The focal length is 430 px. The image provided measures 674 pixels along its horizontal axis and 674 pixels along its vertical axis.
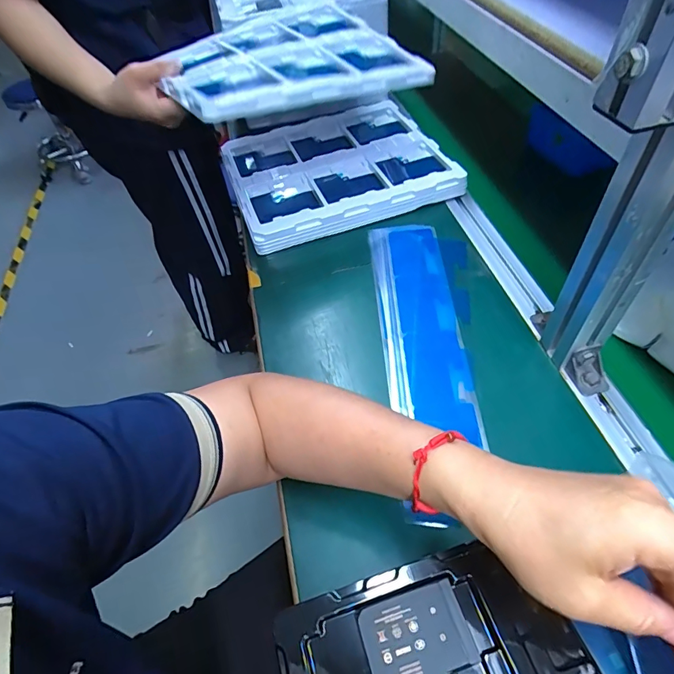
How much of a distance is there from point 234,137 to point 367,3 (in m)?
0.292

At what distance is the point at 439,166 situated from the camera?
638 mm

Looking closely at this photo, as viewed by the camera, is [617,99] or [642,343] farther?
[642,343]

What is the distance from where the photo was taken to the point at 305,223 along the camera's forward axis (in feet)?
1.920

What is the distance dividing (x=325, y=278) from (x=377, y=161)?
0.725ft

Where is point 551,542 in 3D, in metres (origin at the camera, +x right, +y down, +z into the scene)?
(0.100, 0.096, 0.200)

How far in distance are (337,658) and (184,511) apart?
0.447ft

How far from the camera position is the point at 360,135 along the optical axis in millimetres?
732

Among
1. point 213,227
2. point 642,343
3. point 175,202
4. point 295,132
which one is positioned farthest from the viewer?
point 213,227

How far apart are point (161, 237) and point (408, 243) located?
68.5cm

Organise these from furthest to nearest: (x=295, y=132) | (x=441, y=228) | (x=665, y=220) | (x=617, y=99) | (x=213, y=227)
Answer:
1. (x=213, y=227)
2. (x=295, y=132)
3. (x=441, y=228)
4. (x=665, y=220)
5. (x=617, y=99)

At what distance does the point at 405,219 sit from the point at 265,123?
35.8 cm

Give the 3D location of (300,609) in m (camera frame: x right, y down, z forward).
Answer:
(-0.024, 0.179, 0.281)

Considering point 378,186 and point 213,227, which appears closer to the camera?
point 378,186

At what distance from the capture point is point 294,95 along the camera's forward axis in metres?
0.471

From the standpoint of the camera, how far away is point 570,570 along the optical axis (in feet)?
0.643

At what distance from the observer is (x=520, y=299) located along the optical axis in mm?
503

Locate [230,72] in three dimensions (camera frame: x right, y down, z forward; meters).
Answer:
(-0.133, -0.331, 0.537)

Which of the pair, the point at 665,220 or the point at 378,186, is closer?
the point at 665,220

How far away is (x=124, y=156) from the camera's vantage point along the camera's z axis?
32.75 inches

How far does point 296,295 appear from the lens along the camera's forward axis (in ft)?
1.854

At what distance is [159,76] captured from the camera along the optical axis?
53.9cm

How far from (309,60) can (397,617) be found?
59.9 cm
